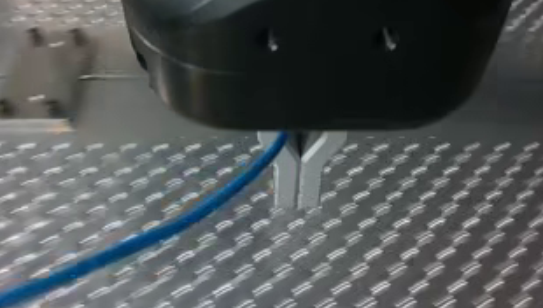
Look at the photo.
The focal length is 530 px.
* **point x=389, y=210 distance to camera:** 307 millimeters
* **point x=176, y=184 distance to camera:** 309 millimeters
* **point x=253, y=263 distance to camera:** 276 millimeters
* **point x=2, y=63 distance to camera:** 375 millimeters
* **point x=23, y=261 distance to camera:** 266 millimeters
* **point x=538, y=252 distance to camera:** 295 millimeters
